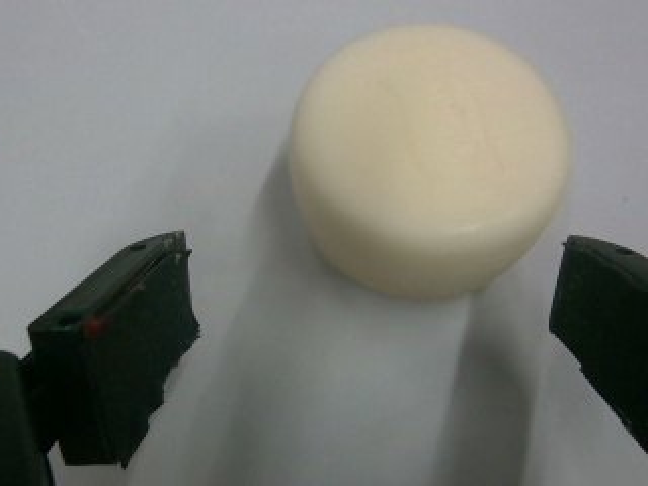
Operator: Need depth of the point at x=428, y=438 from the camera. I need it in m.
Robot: 0.107 m
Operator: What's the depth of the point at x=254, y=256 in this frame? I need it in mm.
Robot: 127 mm
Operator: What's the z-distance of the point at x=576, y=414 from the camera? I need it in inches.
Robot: 4.3 in
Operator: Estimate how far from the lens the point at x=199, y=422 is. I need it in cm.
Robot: 11.0 cm
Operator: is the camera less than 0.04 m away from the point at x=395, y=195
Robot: No
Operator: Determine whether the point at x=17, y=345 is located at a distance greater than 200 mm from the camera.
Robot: No
